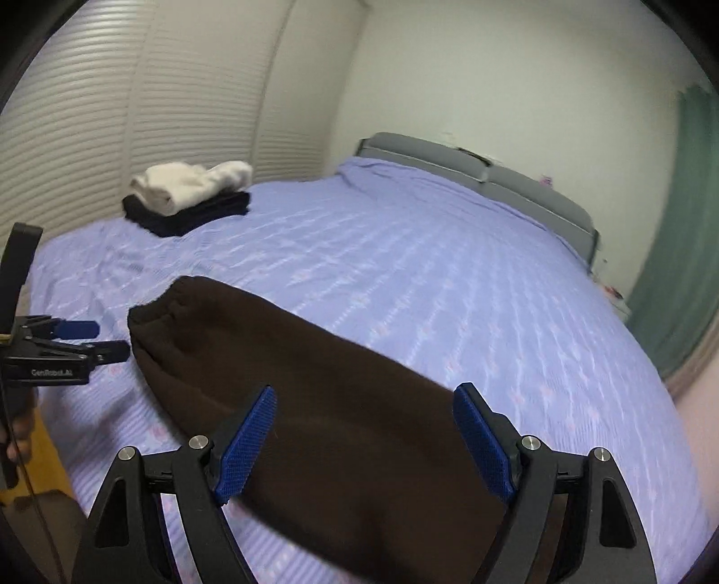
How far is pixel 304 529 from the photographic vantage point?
0.462 feet

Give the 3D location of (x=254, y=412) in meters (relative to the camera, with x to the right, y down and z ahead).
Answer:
(-0.038, 0.036, 0.088)

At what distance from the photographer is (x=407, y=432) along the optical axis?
20.7cm

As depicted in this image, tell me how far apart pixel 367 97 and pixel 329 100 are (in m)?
0.327

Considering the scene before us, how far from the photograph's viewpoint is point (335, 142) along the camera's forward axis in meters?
2.131

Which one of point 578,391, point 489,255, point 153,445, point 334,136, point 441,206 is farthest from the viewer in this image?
point 334,136

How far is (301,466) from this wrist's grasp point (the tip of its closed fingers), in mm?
97

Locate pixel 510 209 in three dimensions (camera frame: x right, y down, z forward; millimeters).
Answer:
(908, -605, 1437)

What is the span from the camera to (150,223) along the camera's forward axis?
0.474 metres

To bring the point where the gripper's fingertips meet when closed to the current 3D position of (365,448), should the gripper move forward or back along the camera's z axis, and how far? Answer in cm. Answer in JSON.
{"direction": "forward", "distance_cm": 6.4}

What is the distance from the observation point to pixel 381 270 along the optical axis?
49.6 centimetres

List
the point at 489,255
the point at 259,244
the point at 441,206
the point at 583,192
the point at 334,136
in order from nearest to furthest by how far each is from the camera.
the point at 259,244, the point at 489,255, the point at 441,206, the point at 583,192, the point at 334,136

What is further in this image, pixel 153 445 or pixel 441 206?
pixel 441 206

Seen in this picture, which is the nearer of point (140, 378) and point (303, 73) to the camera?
point (140, 378)

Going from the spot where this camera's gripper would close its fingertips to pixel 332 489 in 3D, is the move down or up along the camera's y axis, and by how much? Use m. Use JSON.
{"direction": "down", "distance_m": 0.090}

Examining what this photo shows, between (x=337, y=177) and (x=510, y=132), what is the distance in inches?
55.40

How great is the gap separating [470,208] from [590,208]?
3.995 ft

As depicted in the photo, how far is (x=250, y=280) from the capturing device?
385 millimetres

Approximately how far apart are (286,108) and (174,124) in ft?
2.874

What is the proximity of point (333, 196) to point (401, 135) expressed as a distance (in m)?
1.283

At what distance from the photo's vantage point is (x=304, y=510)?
0.486ft

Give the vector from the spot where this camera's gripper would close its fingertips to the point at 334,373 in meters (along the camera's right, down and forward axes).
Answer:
(-0.025, 0.019, 0.103)

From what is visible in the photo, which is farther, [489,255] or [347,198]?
[347,198]

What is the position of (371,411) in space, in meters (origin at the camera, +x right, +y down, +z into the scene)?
(0.008, 0.085, 0.216)

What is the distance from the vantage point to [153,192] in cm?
47.5

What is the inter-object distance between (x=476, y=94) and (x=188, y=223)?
2.202 m

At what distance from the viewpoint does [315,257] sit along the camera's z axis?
488 millimetres
